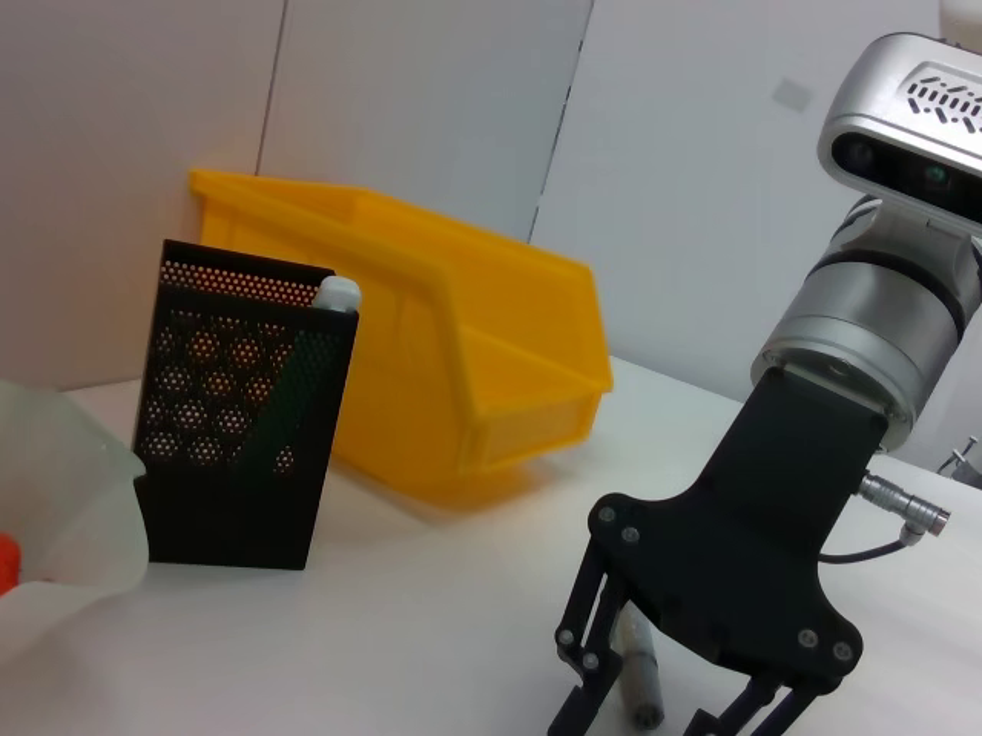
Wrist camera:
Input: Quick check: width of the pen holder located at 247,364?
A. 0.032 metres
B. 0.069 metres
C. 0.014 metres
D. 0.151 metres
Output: B
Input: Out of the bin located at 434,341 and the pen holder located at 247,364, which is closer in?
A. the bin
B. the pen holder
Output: B
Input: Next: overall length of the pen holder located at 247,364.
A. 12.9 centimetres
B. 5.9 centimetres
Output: A
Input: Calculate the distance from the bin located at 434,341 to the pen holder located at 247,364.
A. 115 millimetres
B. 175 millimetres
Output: A
